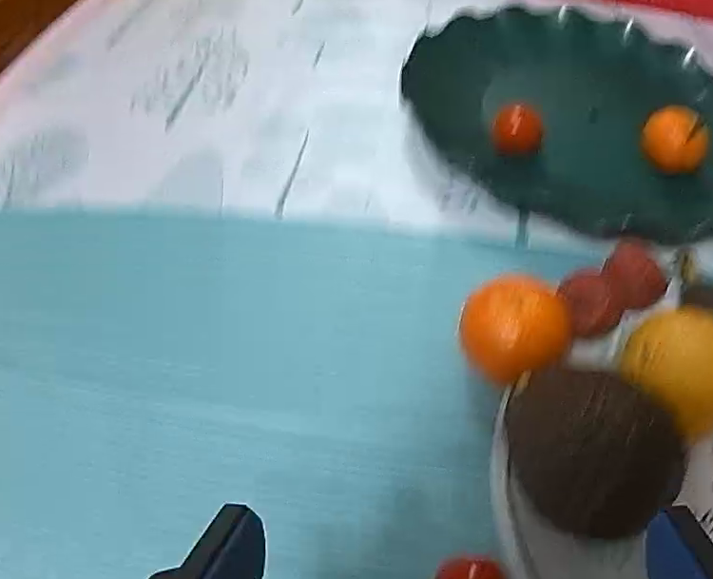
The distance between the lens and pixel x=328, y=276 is 0.280 metres.
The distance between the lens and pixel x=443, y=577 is 0.177 metres.
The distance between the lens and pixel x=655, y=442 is 0.165 metres.
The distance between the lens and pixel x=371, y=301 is 0.270 metres.
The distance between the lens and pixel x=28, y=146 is 0.376 metres.
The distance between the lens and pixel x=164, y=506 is 0.217 metres.
